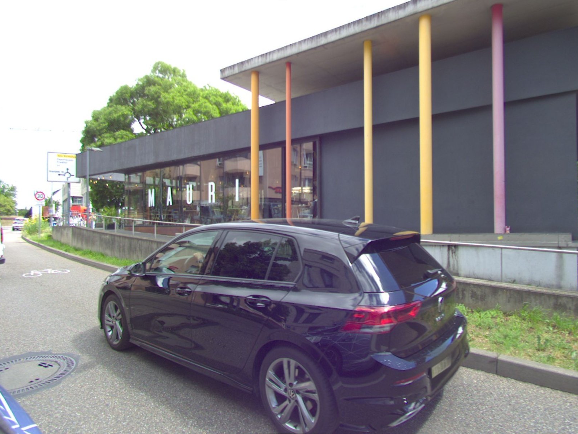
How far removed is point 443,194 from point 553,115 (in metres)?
2.88

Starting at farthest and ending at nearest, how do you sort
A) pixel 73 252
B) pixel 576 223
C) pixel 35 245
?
pixel 35 245, pixel 73 252, pixel 576 223

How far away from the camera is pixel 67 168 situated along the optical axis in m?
22.0

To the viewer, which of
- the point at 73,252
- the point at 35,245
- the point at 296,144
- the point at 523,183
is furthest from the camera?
the point at 35,245

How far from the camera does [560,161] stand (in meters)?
8.08

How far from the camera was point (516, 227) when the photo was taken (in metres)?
8.54

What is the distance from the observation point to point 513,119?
8687 millimetres

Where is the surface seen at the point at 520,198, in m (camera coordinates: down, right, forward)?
(-0.42, 5.47, 8.55)

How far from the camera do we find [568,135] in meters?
8.04

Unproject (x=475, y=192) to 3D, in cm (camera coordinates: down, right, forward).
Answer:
(-60, 472, 916)

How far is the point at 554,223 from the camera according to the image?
8.18 m

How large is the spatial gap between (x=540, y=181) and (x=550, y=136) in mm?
994

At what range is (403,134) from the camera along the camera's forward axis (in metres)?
10.3

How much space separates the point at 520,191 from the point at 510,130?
4.78 ft

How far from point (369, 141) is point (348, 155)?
132 cm

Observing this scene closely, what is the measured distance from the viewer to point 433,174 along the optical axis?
29.1 ft

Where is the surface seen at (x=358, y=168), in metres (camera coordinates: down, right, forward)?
(-1.46, 2.16, 11.17)

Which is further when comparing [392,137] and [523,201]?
[392,137]

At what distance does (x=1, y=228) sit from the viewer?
897 centimetres

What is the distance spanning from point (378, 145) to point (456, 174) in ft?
7.74

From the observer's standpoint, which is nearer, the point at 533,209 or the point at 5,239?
the point at 533,209

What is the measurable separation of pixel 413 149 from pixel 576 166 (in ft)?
11.8

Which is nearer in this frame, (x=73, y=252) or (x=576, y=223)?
(x=576, y=223)
